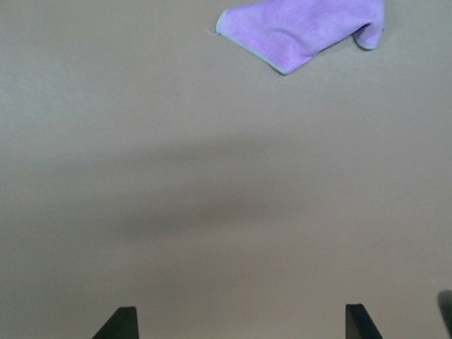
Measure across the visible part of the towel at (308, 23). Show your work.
Real span: about 21.5 cm
Endpoints: (238, 44), (383, 2)
Span in the image = sqrt((383 - 238)^2 + (44 - 2)^2) = 151 px
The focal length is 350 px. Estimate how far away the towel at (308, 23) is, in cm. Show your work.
Distance from the camera = focal length * real span / span in the image = 350 * 21.5 / 151 = 49.8 cm
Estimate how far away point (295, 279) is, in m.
0.618
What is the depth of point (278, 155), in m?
0.565
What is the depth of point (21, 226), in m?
0.605
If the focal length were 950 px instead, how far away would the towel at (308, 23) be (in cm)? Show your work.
Distance from the camera = focal length * real span / span in the image = 950 * 21.5 / 151 = 135.3 cm
